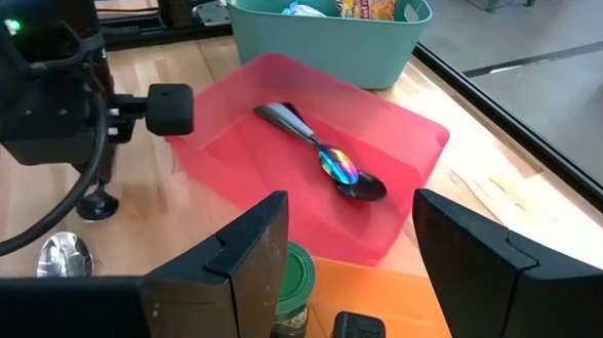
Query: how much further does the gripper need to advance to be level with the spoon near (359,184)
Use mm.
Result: 218
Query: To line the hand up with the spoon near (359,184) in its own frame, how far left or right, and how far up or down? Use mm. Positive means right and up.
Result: 21, -99
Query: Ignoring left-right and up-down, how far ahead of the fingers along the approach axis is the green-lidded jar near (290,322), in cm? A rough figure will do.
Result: 5
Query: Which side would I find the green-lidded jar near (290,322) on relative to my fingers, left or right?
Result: left
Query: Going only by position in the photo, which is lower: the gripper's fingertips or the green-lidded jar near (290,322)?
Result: the green-lidded jar near (290,322)
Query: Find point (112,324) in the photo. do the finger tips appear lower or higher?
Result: higher
